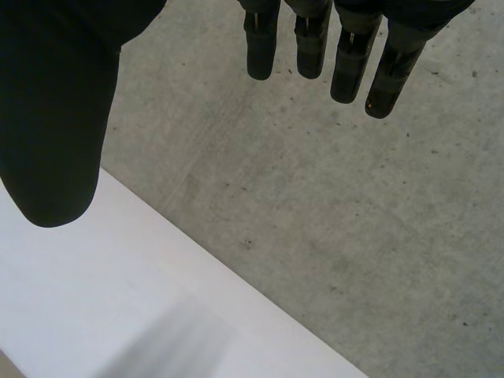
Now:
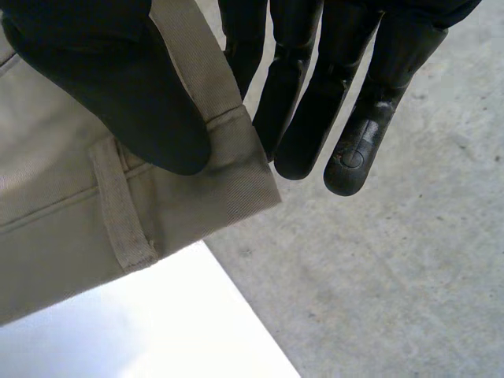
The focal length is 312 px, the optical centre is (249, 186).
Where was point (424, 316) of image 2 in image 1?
[447, 256]
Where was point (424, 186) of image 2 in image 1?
[409, 123]
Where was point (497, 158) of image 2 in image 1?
[474, 74]
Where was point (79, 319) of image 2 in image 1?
[78, 365]
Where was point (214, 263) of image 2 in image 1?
[218, 265]
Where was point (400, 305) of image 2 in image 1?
[419, 252]
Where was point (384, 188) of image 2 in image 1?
[369, 137]
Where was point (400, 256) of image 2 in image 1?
[405, 201]
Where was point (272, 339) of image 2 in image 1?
[299, 325]
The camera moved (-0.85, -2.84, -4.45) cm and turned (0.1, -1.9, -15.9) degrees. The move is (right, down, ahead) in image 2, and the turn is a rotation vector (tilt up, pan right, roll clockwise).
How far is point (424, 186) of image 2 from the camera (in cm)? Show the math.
In image 1: (409, 123)
Lens distortion: small
With the camera's turn undone = (409, 123) rotated by (-0.1, 1.9, 15.9) degrees = (434, 171)
Shift in y = 171 - 186 = -15 px
Pixels from centre = 171 - 186 = -15 px
Depth = (focal length * move down - pixels from centre * move ahead) / shift = (312 * (-2.84) - (-15) * (-4.45)) / (-15) = (-886.08 - 66.75) / (-15) = -952.83 / (-15) = 63.5 cm
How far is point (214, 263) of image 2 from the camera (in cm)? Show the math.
In image 1: (218, 265)
Lens distortion: small
With the camera's turn undone = (218, 265) rotated by (-0.1, 1.9, 15.9) degrees = (208, 255)
Shift in y = 255 - 263 = -8 px, too small to triangulate
Estimated depth ~ 73.4 cm
